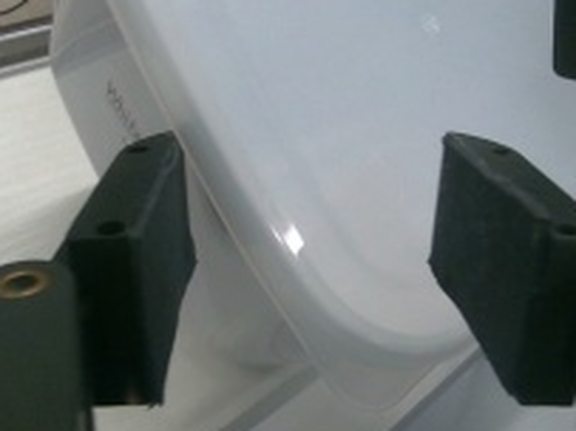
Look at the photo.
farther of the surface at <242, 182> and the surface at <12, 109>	the surface at <12, 109>
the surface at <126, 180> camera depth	9cm
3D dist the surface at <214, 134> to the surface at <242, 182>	1cm
